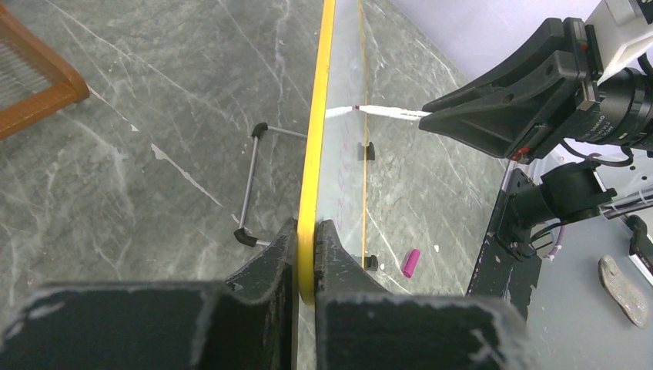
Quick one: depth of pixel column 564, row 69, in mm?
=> 215 mm
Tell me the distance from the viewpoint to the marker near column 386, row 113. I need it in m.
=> 0.315 m
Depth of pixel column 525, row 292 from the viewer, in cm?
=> 53.3 cm
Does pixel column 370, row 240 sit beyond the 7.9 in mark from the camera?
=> yes
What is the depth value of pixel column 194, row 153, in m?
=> 0.368 m
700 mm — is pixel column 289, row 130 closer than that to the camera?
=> yes
